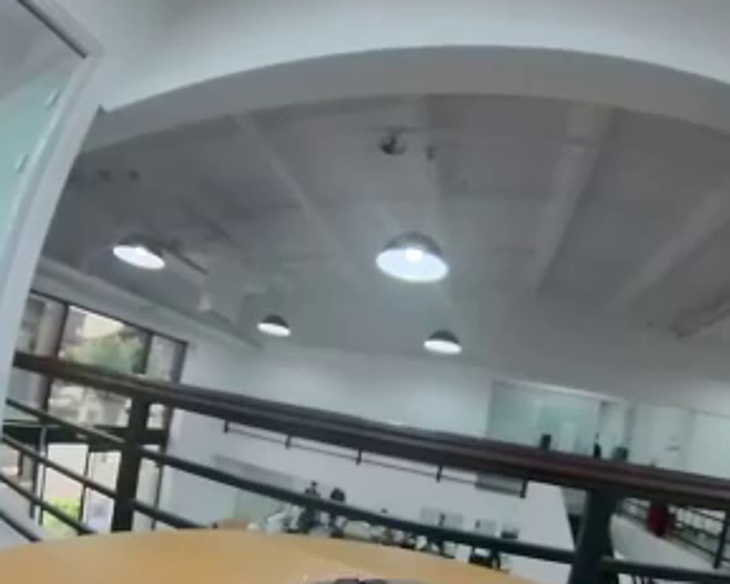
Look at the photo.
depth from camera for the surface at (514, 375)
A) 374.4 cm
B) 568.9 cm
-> B
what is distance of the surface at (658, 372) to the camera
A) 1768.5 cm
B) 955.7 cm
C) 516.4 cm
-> C
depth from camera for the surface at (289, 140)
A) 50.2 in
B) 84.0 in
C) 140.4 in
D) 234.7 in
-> C
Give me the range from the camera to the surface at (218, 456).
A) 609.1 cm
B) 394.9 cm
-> A
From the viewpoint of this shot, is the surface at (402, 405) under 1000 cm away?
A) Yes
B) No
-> A
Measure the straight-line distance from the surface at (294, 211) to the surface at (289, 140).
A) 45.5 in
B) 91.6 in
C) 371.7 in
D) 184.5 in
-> A
